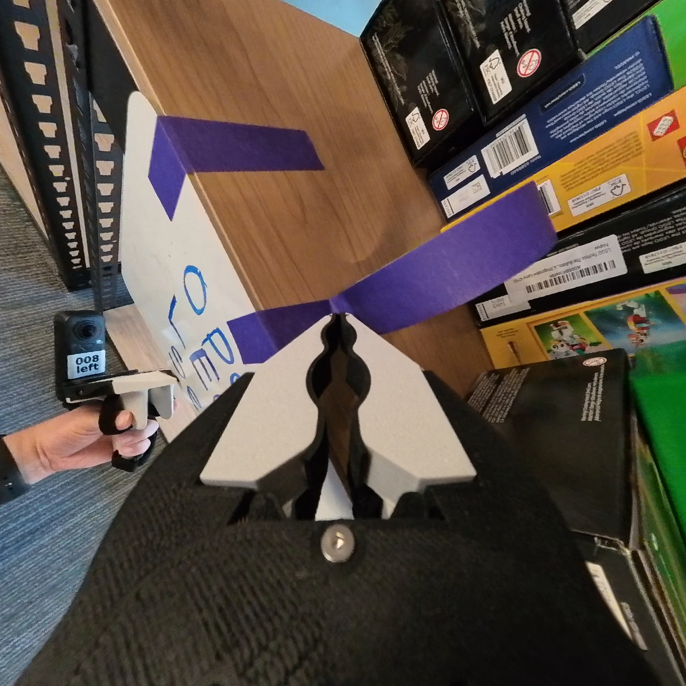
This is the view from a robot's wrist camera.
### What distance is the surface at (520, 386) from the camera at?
7.5 inches

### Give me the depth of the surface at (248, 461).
2.7 inches

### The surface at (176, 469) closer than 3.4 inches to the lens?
yes

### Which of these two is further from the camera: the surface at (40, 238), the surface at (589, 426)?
the surface at (40, 238)

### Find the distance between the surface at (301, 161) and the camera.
6.6 inches

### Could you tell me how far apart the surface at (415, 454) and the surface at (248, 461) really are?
1.6 inches

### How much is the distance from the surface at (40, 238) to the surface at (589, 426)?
35.5 inches

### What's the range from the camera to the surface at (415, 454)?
2.7 inches

